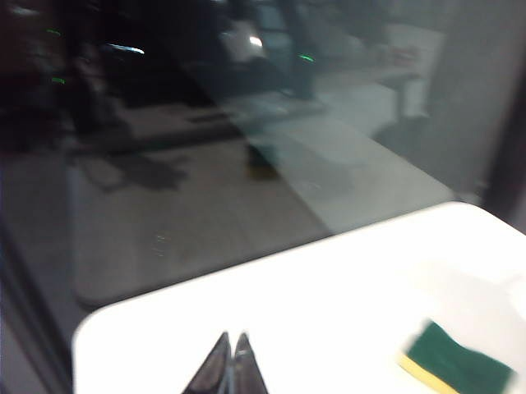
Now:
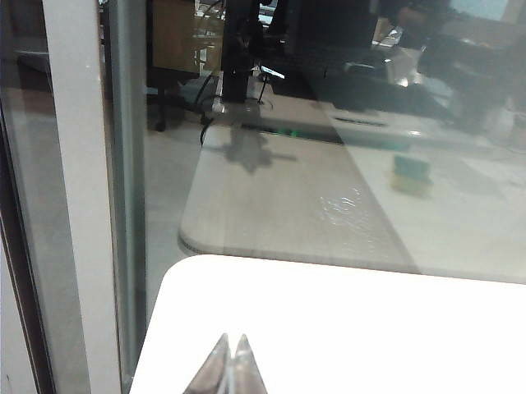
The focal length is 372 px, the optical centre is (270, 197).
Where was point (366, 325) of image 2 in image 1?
[240, 315]
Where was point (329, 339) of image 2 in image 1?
[214, 339]
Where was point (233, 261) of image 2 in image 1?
[127, 304]
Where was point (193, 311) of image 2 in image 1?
[104, 362]
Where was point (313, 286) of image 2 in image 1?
[197, 299]
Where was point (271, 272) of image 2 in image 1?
[161, 301]
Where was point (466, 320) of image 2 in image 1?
[310, 281]
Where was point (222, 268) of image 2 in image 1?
[119, 314]
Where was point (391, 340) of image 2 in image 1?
[259, 320]
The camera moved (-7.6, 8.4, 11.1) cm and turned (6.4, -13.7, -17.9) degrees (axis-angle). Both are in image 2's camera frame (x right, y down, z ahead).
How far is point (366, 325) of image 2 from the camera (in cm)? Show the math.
Same point in image 1: (240, 315)
Lens distortion: small
With the camera's turn undone = (240, 315) rotated by (-6.4, 13.7, 17.9) degrees = (286, 360)
Disparity in x = 286 - 366 = -80 px
Pixels from centre = 286 - 270 = 16 px
Depth = (focal length × move right - pixels from centre × move ahead) / disparity = (372 × (-7.6) - 16 × 11.1) / (-80) = (-2827.2 - 177.6) / (-80) = -3004.8 / (-80) = 37.6 cm
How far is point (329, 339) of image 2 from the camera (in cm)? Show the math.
Same point in image 1: (214, 339)
Lens distortion: small
With the camera's turn undone = (214, 339) rotated by (-6.4, 13.7, 17.9) degrees = (253, 373)
Disparity in x = 253 - 329 = -76 px
Pixels from centre = 253 - 270 = -17 px
Depth = (focal length × move right - pixels from centre × move ahead) / disparity = (372 × (-7.6) - (-17) × 11.1) / (-76) = (-2827.2 - (-188.7)) / (-76) = -2638.5 / (-76) = 34.7 cm
